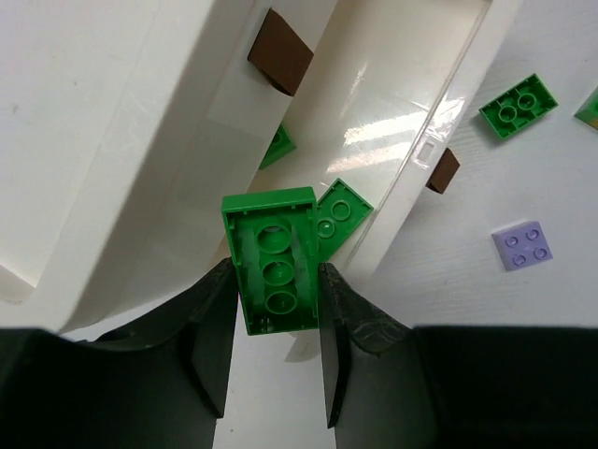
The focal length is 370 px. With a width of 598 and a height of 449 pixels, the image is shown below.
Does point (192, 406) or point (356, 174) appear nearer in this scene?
point (192, 406)

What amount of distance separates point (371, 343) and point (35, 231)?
125mm

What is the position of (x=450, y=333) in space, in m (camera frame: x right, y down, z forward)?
(0.015, 0.010, 0.034)

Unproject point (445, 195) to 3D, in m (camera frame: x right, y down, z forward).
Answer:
(0.136, -0.028, 0.323)

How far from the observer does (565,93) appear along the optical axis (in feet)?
0.980

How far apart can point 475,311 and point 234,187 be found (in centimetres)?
25.0

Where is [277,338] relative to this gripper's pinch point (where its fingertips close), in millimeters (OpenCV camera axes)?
(-8, 92, 215)

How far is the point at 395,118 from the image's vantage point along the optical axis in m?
0.249

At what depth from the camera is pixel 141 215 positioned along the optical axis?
12.6 cm

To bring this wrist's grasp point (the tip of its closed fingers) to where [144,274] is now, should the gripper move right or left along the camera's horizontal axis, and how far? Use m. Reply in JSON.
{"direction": "left", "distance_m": 0.055}

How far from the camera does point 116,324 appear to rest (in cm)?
40.7

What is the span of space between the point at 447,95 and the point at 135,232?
158 mm

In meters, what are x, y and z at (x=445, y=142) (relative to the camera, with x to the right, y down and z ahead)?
(0.077, -0.043, 0.184)

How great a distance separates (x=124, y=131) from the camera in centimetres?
11.3

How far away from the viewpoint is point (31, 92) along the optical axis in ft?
0.427

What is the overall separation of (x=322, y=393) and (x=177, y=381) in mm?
320

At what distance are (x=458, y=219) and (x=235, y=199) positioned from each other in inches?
9.92

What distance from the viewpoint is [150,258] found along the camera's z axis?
0.148 metres

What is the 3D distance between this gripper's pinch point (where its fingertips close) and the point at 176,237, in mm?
48

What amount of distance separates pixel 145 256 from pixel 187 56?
0.250 feet

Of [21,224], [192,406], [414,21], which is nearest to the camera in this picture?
[192,406]

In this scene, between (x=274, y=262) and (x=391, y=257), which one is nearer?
(x=274, y=262)

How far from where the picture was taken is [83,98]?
12.4cm

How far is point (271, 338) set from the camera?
1.200ft

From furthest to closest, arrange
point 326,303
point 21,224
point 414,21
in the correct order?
1. point 414,21
2. point 21,224
3. point 326,303

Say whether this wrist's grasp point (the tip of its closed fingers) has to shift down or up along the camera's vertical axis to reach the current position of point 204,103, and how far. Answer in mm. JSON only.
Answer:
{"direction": "up", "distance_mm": 59}

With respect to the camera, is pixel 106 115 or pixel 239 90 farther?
pixel 239 90
